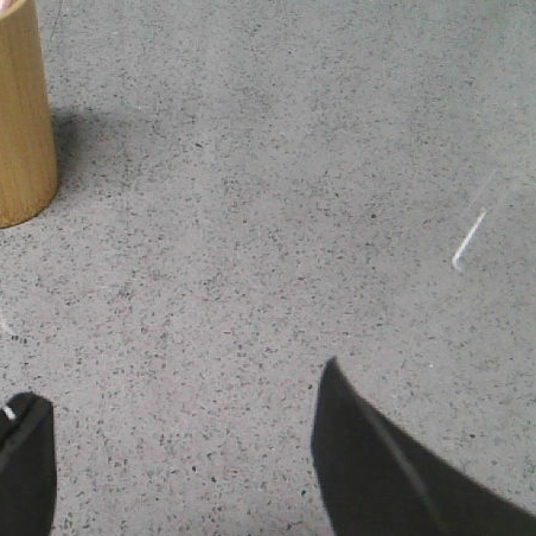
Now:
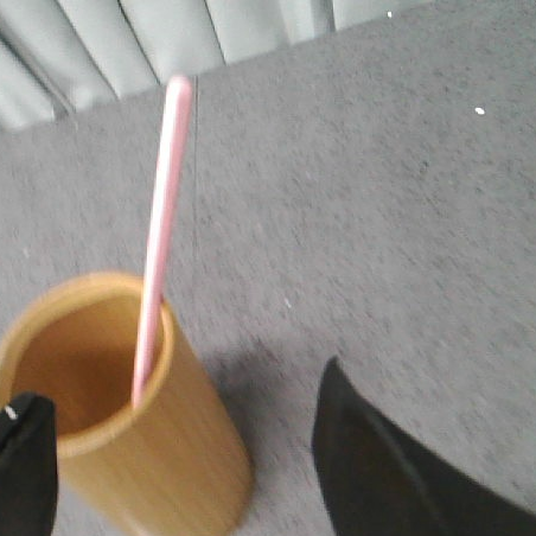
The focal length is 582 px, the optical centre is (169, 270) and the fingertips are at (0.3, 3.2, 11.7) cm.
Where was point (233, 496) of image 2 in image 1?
[38, 181]
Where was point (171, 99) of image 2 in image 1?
out of view
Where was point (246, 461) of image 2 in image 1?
[55, 168]
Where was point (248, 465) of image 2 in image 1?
[56, 173]
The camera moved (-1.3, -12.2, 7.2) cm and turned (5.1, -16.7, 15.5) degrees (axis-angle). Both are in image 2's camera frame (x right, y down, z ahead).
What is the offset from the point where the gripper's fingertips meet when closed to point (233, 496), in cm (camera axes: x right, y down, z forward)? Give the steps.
In image 1: (38, 181)
Lens distortion: small
With the camera's turn undone = (38, 181) rotated by (-5.1, 16.7, -15.5) degrees = (197, 249)
Parallax in y = 249 - 496 = -247 px
Pixels from centre = 249 - 270 = -21 px
Depth = (focal length * move down - pixels from centre * move ahead) / parallax = (582 * (-12.2) - (-21) * 7.2) / (-247) = (-7100.4 - (-151.2)) / (-247) = -6949.2 / (-247) = 28.1 cm
Right of the camera = (x - centre x) * depth / focal length = (233 - 169) * 28.1 / 582 = 3.1 cm
Down from the camera = (y - centre y) * depth / focal length = (496 - 270) * 28.1 / 582 = 10.9 cm
Offset = (right, down, depth) - fingertips = (3.1, 10.9, 28.1) - (0.3, 3.2, 11.7) = (2.8, 7.7, 16.4) cm
Between the fingers? no
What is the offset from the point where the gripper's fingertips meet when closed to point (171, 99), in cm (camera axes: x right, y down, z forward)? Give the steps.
In image 1: out of view, so can't triangulate
Estimated depth ~ 18.3 cm
Right of the camera = (x - centre x) * depth / focal length = (171 - 169) * 18.3 / 582 = 0.1 cm
Down from the camera = (y - centre y) * depth / focal length = (99 - 270) * 18.3 / 582 = -5.4 cm
Offset = (right, down, depth) - fingertips = (0.1, -5.4, 18.3) - (0.3, 3.2, 11.7) = (-0.2, -8.6, 6.6) cm
Between the fingers? no
